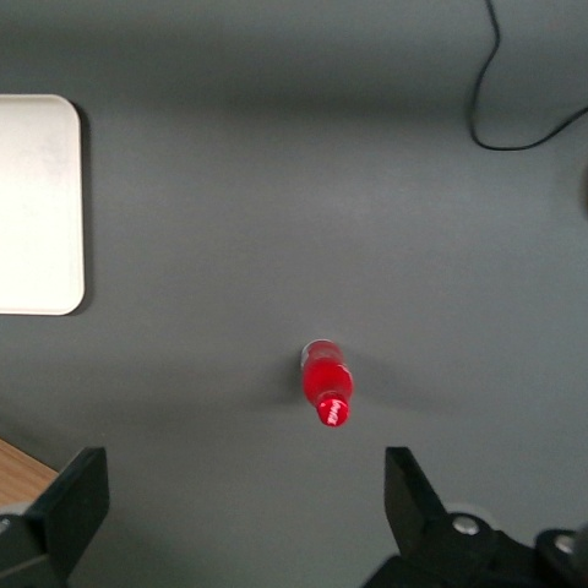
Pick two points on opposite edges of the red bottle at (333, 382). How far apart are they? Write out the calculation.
Actual size ≈ 4.9 cm
Endpoints: (302, 384), (351, 381)
Size in pixels = sqrt((351 - 302)^2 + (384 - 381)^2) = 49 px
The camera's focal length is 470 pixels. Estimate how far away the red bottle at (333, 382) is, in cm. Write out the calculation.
Depth = focal length * actual size / size in pixels = 470 * 4.9 / 49 = 47.0 cm
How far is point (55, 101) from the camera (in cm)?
57.1
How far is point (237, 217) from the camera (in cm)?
58.2
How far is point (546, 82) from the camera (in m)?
0.551
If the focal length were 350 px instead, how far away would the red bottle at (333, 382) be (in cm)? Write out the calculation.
Depth = focal length * actual size / size in pixels = 350 * 4.9 / 49 = 35.0 cm
